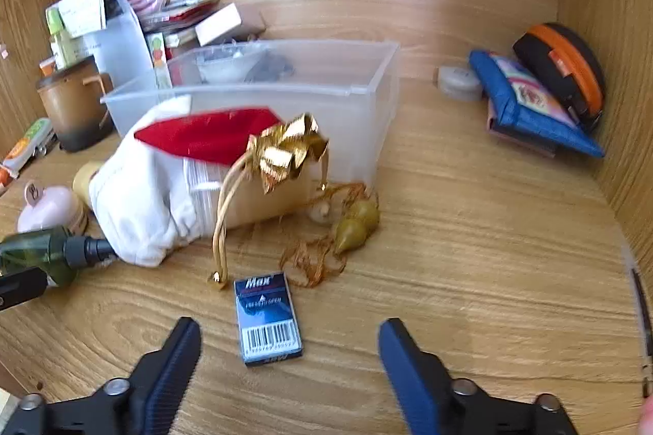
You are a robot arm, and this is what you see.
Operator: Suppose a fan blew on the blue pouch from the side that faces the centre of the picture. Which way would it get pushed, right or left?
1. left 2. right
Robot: 2.
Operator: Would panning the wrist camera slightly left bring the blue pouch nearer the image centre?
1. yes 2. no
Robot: 2.
